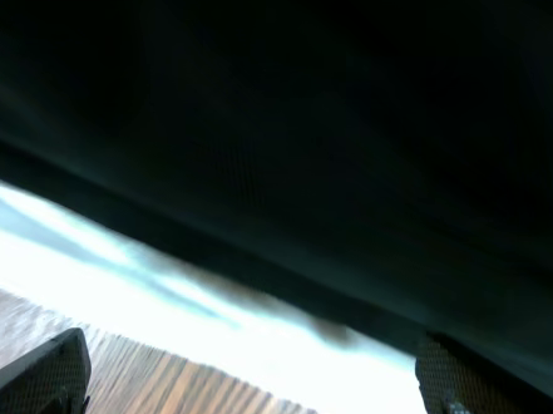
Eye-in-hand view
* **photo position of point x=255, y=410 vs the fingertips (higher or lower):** lower
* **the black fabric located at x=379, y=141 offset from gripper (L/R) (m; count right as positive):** 0.029
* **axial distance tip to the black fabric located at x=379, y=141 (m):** 0.028
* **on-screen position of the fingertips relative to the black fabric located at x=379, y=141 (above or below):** below
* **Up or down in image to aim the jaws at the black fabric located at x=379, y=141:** up
